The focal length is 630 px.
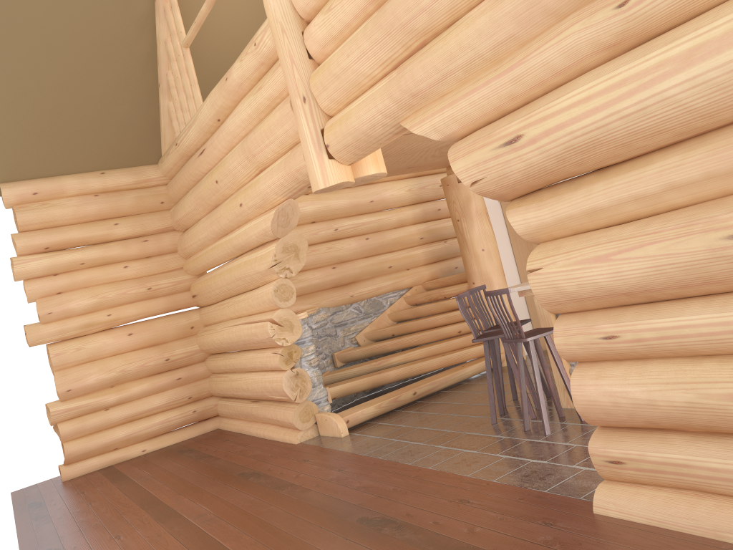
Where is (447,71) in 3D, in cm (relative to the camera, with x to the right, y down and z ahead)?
(53, -135, 421)

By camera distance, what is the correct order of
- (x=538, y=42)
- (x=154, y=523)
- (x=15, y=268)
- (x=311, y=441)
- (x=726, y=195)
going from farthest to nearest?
(x=15, y=268) > (x=311, y=441) > (x=154, y=523) > (x=538, y=42) > (x=726, y=195)

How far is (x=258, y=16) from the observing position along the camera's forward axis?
393 inches

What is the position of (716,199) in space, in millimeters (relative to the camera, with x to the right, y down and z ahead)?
(1670, -360, 3026)

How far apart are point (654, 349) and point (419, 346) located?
7022mm

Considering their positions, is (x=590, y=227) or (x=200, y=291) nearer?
(x=590, y=227)

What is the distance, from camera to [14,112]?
8.80 meters

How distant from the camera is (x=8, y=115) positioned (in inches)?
346

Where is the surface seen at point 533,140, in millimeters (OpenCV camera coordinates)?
(952, -769, 3617)

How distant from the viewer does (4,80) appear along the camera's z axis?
8.53m

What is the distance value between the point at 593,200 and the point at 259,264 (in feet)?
16.2

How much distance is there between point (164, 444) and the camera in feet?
32.1

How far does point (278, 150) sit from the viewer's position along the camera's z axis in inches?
263

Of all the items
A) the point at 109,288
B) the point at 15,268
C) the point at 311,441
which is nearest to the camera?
the point at 311,441

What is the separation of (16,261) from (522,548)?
823 centimetres

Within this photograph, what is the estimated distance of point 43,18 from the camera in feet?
27.6

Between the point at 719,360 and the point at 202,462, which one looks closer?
the point at 719,360

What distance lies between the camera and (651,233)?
10.5ft

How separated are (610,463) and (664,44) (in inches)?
90.5

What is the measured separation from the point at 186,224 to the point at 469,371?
15.9 ft

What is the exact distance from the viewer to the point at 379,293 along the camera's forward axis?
9.97 metres

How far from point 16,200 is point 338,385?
17.8ft
